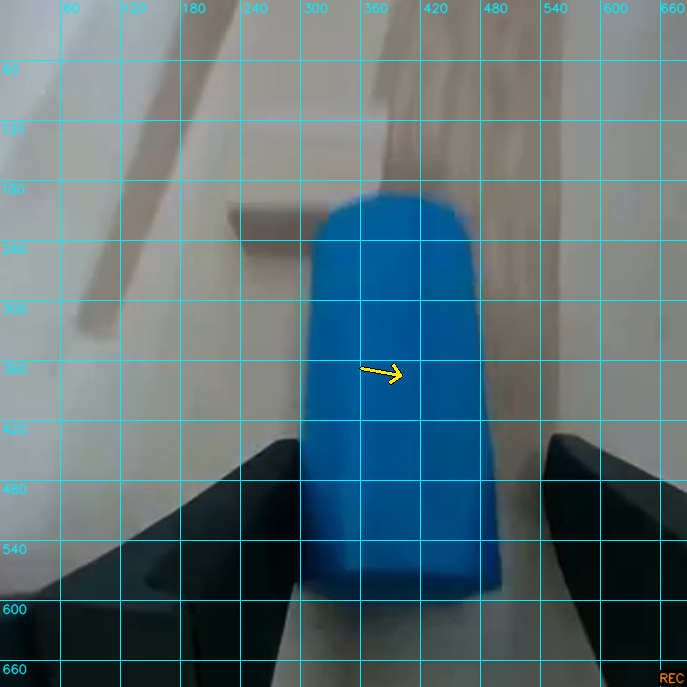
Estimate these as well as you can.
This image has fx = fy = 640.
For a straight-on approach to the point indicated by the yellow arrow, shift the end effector 1cm left and 2cm up.
